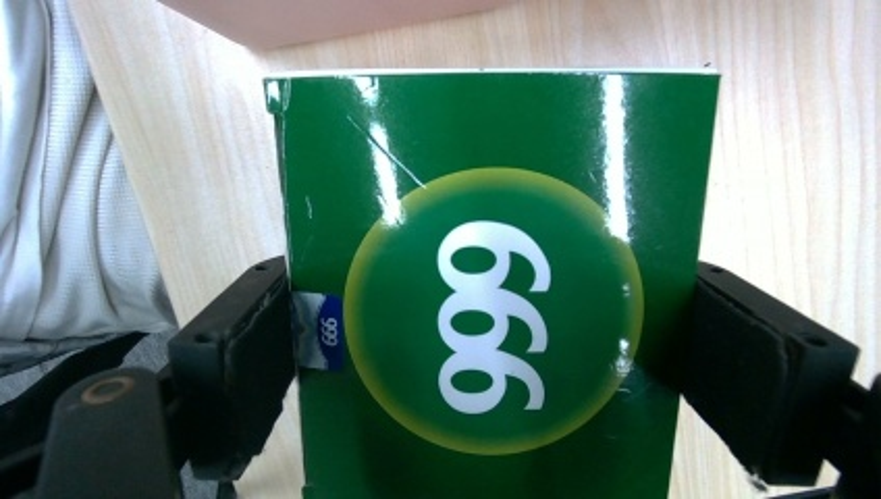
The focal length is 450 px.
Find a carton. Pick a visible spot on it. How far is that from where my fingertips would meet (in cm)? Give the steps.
Where the fingertips would meet: at (475, 275), depth ~ 11.2 cm
Carton: at (499, 312), depth ~ 7.0 cm
Forward = object depth - fingertip depth = 7.0 - 11.2 = -4.2 cm
Right of the fingertips ~ 0.0 cm
Down from the fingertips ~ 0.3 cm
Total distance = sqrt(forward**2 + right**2 + down**2) = sqrt((-4.2)**2 + 0.0**2 + 0.3**2) = 4.2 cm
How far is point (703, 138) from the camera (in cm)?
6.5
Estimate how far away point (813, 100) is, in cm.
22.6
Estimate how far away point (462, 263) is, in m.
0.068
